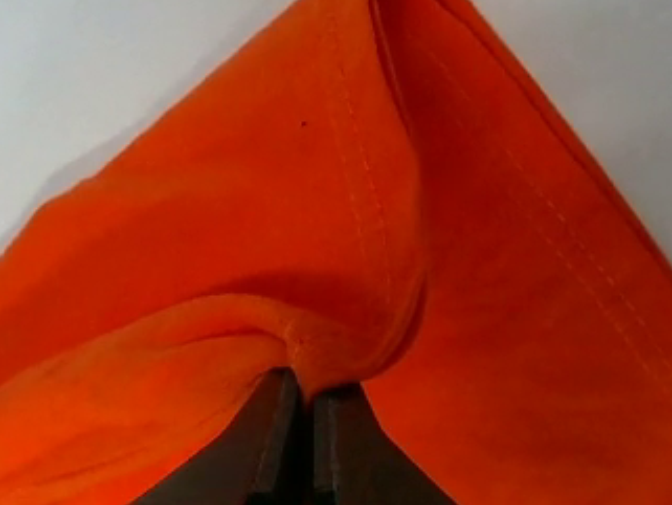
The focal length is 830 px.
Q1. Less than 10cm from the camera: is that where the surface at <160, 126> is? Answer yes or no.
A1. no

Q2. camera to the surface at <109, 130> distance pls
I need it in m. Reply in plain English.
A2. The surface at <109, 130> is at a depth of 0.242m.

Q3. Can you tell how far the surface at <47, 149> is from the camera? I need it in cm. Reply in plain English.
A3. From the viewpoint of this photo, the surface at <47, 149> is 25.5cm away.

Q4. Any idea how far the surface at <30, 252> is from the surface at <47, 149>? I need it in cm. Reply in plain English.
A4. Measured in 3D, the distance from the surface at <30, 252> to the surface at <47, 149> is 3.3cm.

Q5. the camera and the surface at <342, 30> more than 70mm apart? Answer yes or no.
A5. yes

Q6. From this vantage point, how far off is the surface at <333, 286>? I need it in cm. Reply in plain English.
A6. The range from the camera to the surface at <333, 286> is 20.4cm.

